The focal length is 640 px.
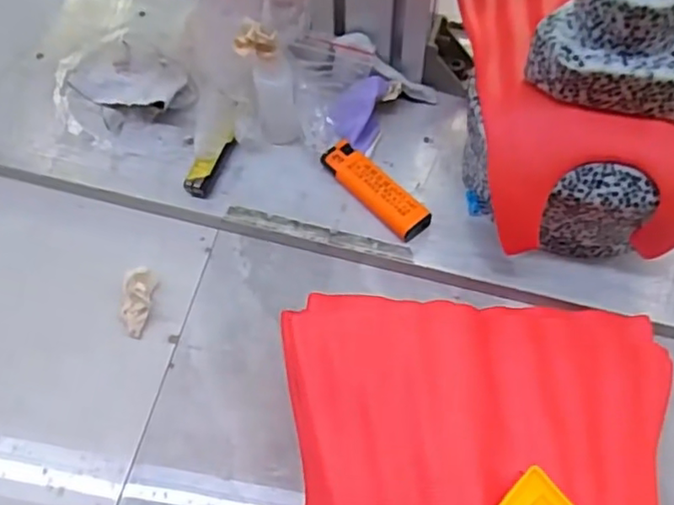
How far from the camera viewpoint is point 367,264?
1.286ft

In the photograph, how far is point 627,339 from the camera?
1.055ft

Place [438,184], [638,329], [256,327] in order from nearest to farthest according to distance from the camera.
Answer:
1. [638,329]
2. [256,327]
3. [438,184]

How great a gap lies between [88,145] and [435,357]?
0.283 m

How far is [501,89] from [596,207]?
0.270 feet

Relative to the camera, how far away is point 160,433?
339 mm

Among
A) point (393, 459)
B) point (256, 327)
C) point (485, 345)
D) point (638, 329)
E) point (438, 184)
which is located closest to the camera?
point (393, 459)

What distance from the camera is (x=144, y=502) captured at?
0.319 meters

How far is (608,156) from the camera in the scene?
1.050 feet

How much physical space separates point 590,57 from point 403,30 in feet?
0.499

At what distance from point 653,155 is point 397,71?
0.184 metres

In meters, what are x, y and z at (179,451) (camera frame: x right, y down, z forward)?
(-0.081, 0.102, 0.334)

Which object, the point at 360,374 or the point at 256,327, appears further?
the point at 256,327

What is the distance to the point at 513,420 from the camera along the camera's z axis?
0.275m

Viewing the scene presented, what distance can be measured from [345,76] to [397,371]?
0.799 feet

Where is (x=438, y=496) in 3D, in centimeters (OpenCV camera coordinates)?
(4.1, 9.8, 25.5)

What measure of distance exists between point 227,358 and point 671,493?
0.803 feet

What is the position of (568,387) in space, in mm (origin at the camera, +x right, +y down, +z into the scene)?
(107, 62, 289)

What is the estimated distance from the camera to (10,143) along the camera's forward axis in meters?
0.446

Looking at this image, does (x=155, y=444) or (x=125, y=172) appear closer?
(x=155, y=444)

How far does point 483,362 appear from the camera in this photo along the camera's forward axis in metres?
0.286

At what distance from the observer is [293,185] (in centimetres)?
41.3
